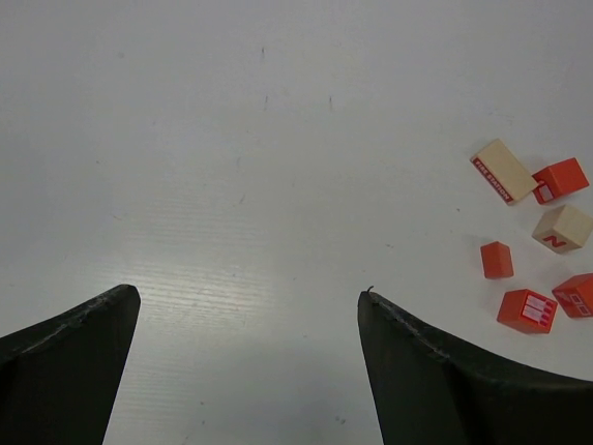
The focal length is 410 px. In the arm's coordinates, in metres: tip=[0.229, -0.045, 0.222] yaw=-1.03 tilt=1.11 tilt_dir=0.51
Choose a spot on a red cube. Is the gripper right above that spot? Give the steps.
Red cube: pixel (573, 294)
Spot straight below the gripper: (241, 326)
Offset right in the picture ≈ 0.288 m
Offset up in the picture ≈ 0.029 m
Picture right, in the arm's axes = (cos(yaw), sin(yaw)) = (cos(-1.03), sin(-1.03)) = (0.515, -0.857)
Picture up, in the arm's axes = (-sin(yaw), cos(yaw)) = (0.857, 0.515)
Move = offset right × picture right + offset up × picture up = 0.288 × (0.515, -0.857) + 0.029 × (0.857, 0.515) = (0.173, -0.232) m
Goal = tip + move = (0.229, -0.045) + (0.173, -0.232) = (0.402, -0.277) m
Distance to move = √(0.173² + (-0.232)²) = 0.289 m
Lined up (within 0.02 m)? 0.289 ≥ 0.02, so no
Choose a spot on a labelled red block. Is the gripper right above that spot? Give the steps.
Labelled red block: pixel (527, 310)
Spot straight below the gripper: (241, 326)
Offset right in the picture ≈ 0.239 m
Offset up in the picture ≈ 0.014 m
Picture right, in the arm's axes = (cos(yaw), sin(yaw)) = (cos(-1.03), sin(-1.03)) = (0.515, -0.857)
Picture up, in the arm's axes = (-sin(yaw), cos(yaw)) = (0.857, 0.515)
Move = offset right × picture right + offset up × picture up = 0.239 × (0.515, -0.857) + 0.014 × (0.857, 0.515) = (0.135, -0.198) m
Goal = tip + move = (0.229, -0.045) + (0.135, -0.198) = (0.364, -0.243) m
Distance to move = √(0.135² + (-0.198)²) = 0.240 m
Lined up (within 0.02 m)? 0.240 ≥ 0.02, so no
